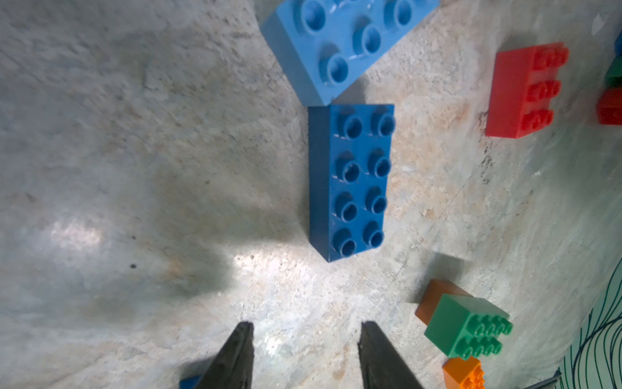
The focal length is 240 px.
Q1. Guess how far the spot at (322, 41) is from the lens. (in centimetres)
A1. ~7.8 centimetres

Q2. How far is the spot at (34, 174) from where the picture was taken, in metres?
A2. ~0.068 metres

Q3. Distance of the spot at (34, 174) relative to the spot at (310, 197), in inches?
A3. ~3.7 inches

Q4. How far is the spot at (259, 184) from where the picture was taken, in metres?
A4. ~0.102 metres

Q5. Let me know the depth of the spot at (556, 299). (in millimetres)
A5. ~367 millimetres

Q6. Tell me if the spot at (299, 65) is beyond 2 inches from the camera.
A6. yes

